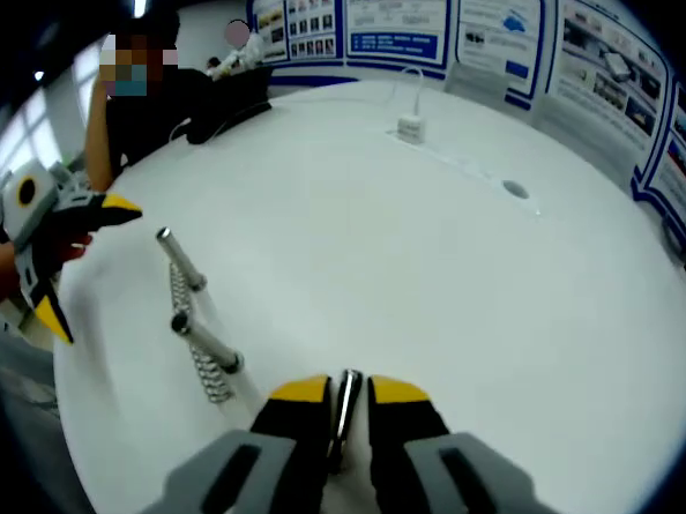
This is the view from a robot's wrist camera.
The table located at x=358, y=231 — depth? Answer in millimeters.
199 mm

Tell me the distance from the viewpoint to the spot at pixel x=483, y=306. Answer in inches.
5.8 in

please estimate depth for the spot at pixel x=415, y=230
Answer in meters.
0.198 m

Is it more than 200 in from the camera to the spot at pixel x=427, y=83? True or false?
false

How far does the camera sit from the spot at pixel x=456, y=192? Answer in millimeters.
238 mm

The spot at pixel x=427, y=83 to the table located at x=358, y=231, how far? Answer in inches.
85.7 in

